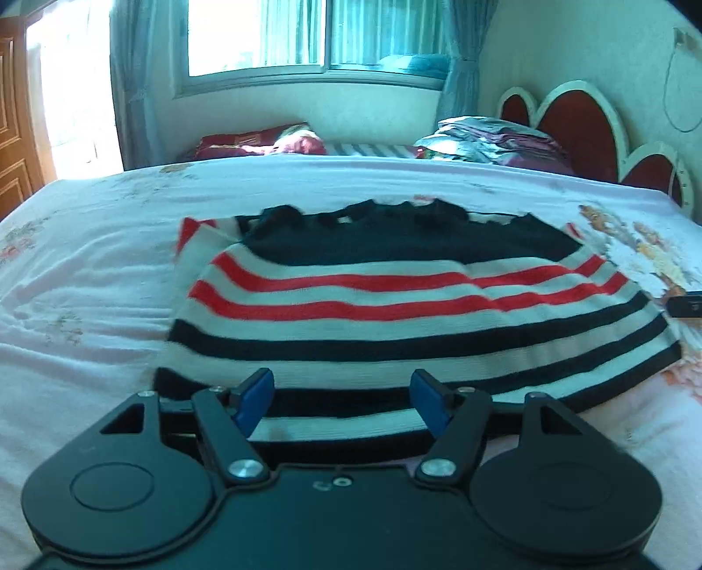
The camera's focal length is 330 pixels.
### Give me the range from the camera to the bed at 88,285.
I'd estimate 0.251 m.

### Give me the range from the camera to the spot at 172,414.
I'd estimate 0.084 m.

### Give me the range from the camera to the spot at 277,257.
I'd estimate 0.274 m.

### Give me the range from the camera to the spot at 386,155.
I'd estimate 1.621 m.

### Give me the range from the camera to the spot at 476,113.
I'd estimate 1.756 m.

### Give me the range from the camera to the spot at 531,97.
I'd estimate 1.429 m.

